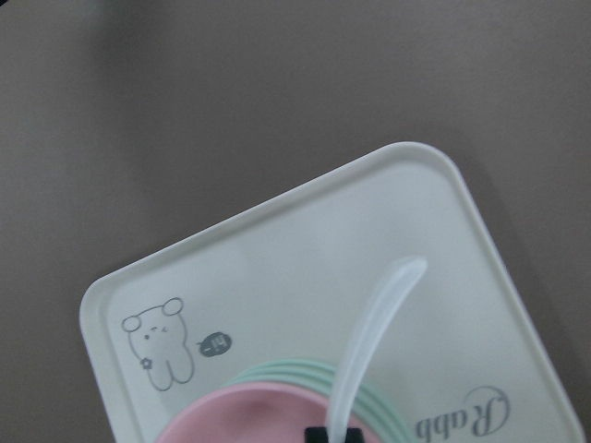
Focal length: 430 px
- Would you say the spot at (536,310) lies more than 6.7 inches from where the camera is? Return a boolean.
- True
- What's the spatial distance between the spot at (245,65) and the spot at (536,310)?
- 9.9 inches
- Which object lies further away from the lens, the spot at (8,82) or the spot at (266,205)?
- The spot at (8,82)
